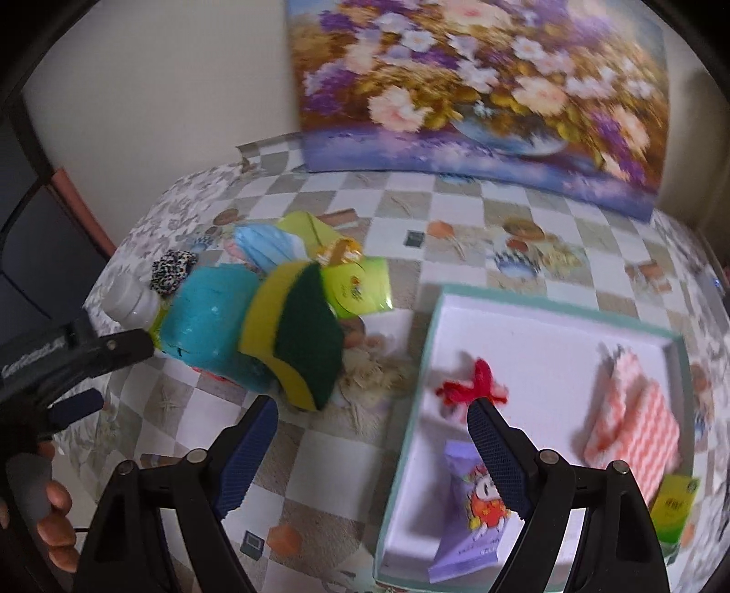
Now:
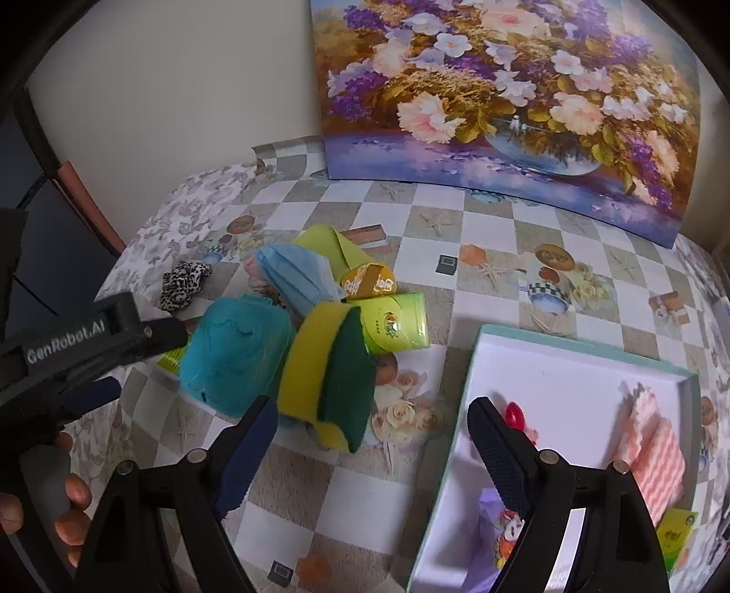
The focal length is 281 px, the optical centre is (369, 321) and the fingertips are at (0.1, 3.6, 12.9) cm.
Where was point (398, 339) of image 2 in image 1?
[364, 302]
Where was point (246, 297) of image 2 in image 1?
[222, 264]
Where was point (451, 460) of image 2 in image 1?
[418, 419]
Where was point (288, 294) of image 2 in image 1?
[264, 267]
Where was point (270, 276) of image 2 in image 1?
[249, 253]
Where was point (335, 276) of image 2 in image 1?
[308, 252]
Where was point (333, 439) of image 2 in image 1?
[302, 399]
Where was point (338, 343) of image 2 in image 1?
[297, 295]
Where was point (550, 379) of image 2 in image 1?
[520, 338]
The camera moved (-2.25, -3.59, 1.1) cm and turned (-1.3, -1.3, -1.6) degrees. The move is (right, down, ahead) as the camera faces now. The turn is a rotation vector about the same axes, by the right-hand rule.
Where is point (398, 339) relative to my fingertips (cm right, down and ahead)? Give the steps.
Match in image 1: (364, 302)
Lens distortion: small
Corrected for the turn = (364, 302) rotated by (1.3, 1.3, 1.6) degrees = (371, 296)
Shift in y = 296 − 339 = -43 px
Pixels from centre = 296 − 321 = -25 px
Depth = (focal length × move down − pixels from centre × move ahead) / shift = (281 × (-3.59) − (-25) × 1.1) / (-43) = (-1008.79 − (-27.5)) / (-43) = -981.29 / (-43) = 22.8 cm
Right of the camera = (x − centre x) × depth / focal length = (398 − 369) × 22.8 / 281 = 2.4 cm
Down from the camera = (y − centre y) × depth / focal length = (339 − 321) × 22.8 / 281 = 1.5 cm
From the fingertips = (right, down, depth) − fingertips = (2.4, 1.5, 22.8) − (0.1, 3.6, 12.9) = (2.3, -2.1, 9.9) cm
Between the fingers? no
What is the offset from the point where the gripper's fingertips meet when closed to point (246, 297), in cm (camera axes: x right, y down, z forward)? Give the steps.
Match in image 1: (222, 264)
Lens distortion: too large to triangulate
Depth by eye ≈ 19.6 cm
Right of the camera ≈ -9.3 cm
Down from the camera ≈ -1.8 cm
From the fingertips = (right, down, depth) − fingertips = (-9.3, -1.8, 19.6) − (0.1, 3.6, 12.9) = (-9.4, -5.4, 6.7) cm
Between the fingers? no
